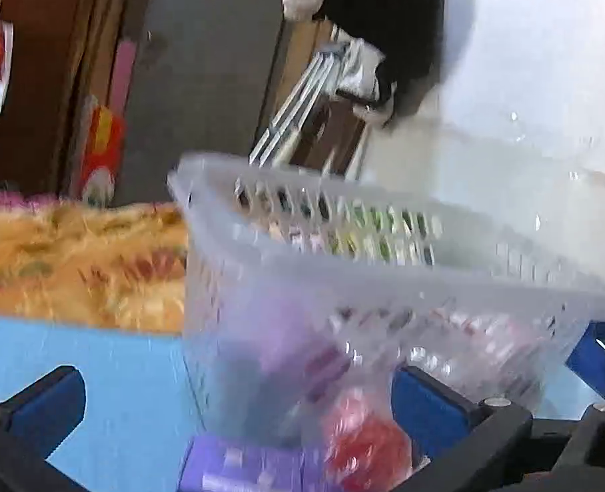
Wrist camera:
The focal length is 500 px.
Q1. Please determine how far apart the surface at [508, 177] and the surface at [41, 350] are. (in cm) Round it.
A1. approx. 105 centimeters

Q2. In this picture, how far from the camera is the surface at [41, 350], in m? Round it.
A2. approx. 0.28 meters

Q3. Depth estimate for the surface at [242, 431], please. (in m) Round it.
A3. approx. 0.24 meters

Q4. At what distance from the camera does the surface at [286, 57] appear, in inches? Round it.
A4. approx. 106 inches

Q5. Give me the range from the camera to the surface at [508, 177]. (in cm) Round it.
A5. approx. 108 centimeters

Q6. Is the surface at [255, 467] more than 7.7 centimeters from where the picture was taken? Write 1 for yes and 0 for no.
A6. 1

